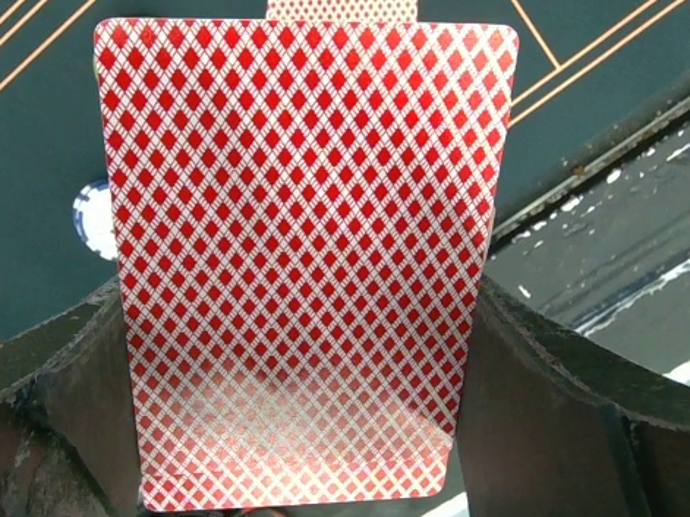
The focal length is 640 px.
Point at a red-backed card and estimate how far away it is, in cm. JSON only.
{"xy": [306, 132], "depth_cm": 9.8}
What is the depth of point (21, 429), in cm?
6.6
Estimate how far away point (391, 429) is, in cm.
12.2
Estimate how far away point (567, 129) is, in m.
0.291
